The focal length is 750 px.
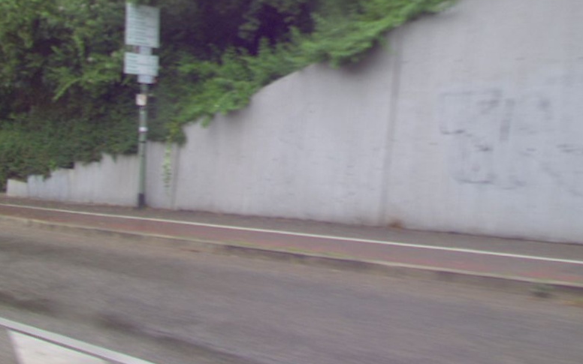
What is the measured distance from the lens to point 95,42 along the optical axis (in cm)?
1582

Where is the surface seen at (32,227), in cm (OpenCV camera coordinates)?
(-458, 77, 1321)

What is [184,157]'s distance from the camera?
14.7 m

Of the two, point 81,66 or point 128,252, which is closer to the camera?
point 128,252

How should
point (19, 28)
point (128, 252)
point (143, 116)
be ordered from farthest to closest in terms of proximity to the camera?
point (19, 28) → point (143, 116) → point (128, 252)

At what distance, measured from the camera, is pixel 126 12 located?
15830 millimetres

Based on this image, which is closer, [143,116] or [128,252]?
[128,252]

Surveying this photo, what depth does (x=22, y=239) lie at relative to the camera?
40.9 feet

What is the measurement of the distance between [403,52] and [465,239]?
294 centimetres

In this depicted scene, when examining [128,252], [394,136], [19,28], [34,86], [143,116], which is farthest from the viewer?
[34,86]

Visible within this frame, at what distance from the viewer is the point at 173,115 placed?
15099 millimetres

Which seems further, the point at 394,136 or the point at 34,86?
the point at 34,86

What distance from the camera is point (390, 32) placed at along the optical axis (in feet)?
37.4

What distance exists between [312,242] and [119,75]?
696 cm

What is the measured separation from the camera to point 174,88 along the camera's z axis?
15235 millimetres

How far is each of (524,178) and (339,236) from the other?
279 cm

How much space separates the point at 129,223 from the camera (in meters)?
13.4

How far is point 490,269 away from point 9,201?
1318 centimetres

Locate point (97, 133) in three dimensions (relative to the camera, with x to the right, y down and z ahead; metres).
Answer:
(-4.31, -1.05, 16.51)

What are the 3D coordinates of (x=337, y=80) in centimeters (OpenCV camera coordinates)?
(75, -162, 1225)

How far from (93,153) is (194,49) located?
3189mm

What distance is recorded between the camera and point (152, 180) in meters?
15.3

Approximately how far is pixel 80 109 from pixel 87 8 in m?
2.18
